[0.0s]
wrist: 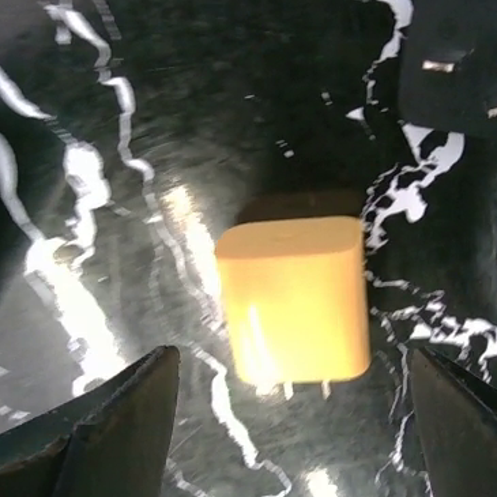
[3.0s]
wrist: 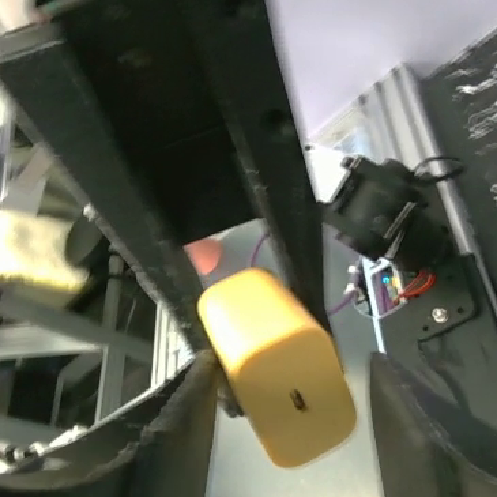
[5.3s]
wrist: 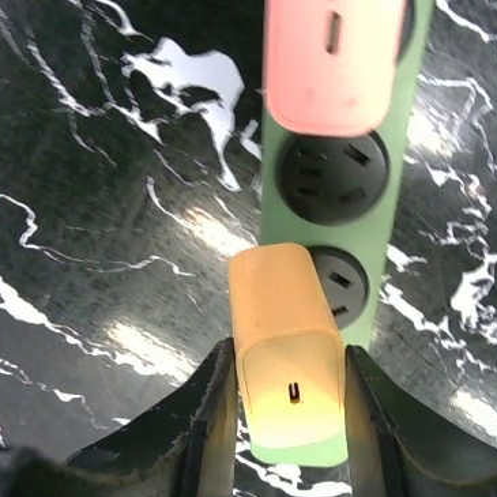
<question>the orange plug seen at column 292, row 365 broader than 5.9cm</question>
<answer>Nope.</answer>
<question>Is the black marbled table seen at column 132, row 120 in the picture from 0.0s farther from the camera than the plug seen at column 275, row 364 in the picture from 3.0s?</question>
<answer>Yep.</answer>
